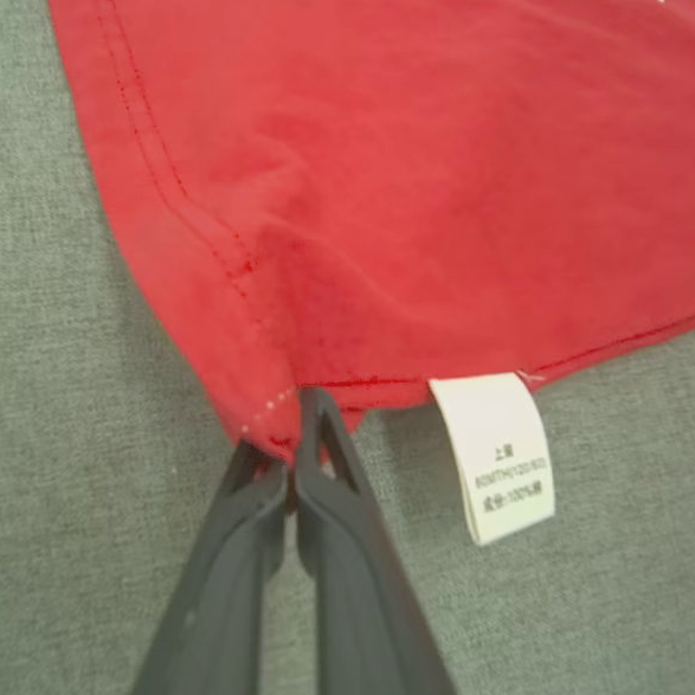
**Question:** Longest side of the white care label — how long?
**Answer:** 0.030 m.

